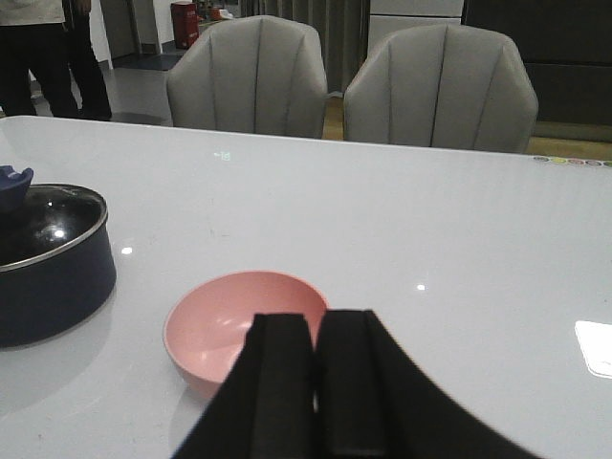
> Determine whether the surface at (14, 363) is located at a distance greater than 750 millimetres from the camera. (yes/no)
no
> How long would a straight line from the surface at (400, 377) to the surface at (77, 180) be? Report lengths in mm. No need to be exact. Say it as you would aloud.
seven hundred eighty-six millimetres
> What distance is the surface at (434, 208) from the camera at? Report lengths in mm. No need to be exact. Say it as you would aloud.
six hundred seventy-one millimetres
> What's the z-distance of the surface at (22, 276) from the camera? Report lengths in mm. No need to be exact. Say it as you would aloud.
three hundred ninety-nine millimetres
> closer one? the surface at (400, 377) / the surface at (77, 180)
the surface at (400, 377)
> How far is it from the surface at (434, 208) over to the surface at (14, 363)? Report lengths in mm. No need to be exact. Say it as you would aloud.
five hundred twenty-seven millimetres
